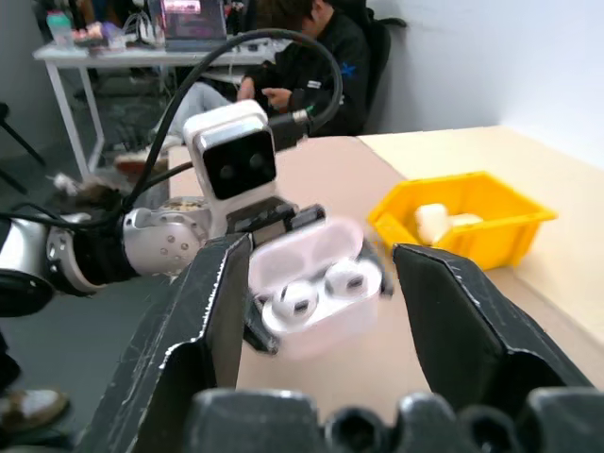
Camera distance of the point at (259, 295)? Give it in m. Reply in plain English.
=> Looking through the camera, the point at (259, 295) is about 0.185m away.
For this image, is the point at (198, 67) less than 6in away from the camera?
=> no
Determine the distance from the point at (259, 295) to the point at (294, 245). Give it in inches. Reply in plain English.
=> In the real scene, the point at (259, 295) and the point at (294, 245) are separated by 1.2in, point to point.
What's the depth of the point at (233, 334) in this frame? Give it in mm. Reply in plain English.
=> The range from the camera to the point at (233, 334) is 73mm.
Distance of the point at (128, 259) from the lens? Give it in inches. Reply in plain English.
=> The range from the camera to the point at (128, 259) is 11.3in.
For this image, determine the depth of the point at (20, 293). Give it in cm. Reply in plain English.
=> The range from the camera to the point at (20, 293) is 26.9cm.
